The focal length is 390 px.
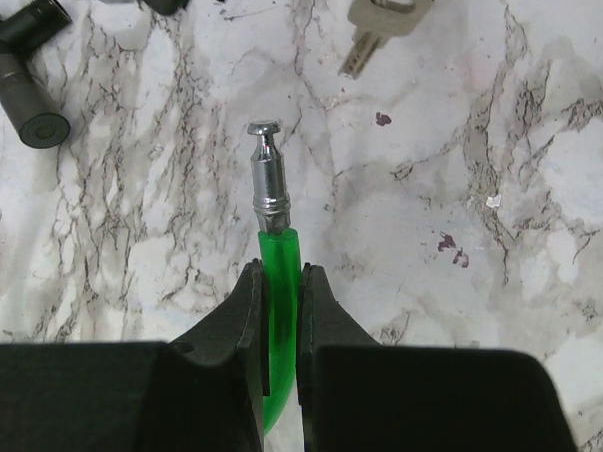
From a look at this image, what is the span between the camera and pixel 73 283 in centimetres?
24.6

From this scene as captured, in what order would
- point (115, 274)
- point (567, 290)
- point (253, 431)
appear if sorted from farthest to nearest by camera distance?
point (115, 274) → point (567, 290) → point (253, 431)

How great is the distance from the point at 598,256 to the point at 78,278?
29.7cm

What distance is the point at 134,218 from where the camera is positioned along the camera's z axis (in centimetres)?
24.5

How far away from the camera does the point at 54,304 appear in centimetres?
24.6

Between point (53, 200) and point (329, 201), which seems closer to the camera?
point (329, 201)

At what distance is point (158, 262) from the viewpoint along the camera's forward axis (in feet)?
0.780

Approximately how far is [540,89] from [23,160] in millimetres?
327

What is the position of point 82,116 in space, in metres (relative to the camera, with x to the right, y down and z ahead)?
(-0.147, -0.073, 0.263)

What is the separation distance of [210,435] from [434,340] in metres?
0.176

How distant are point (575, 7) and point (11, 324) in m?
0.388

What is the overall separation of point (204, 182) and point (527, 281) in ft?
0.622

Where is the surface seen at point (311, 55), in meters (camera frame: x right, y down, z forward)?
(0.006, -0.105, 0.241)

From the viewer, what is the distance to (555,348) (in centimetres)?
19.4

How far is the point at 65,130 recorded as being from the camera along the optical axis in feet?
0.809

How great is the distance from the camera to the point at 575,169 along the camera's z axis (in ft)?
0.672

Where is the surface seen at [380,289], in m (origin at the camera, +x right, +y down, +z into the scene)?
(0.043, 0.035, 0.213)

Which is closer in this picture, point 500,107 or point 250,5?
point 500,107

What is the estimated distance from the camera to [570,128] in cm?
20.8

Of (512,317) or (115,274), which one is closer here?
(512,317)

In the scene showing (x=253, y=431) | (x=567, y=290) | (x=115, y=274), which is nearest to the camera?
(x=253, y=431)

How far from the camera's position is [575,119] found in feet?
0.684

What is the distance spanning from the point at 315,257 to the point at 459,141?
0.104 metres
